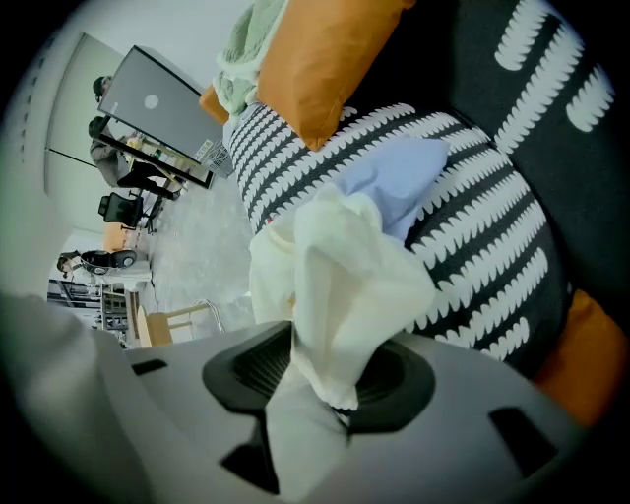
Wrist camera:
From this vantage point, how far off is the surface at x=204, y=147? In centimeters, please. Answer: 60.4 cm
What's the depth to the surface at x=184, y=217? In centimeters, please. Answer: 111.8 cm
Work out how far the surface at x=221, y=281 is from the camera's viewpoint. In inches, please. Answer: 31.5 in
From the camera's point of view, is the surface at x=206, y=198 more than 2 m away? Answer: No
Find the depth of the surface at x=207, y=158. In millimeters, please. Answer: 657 mm
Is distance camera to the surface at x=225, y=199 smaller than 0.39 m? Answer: No
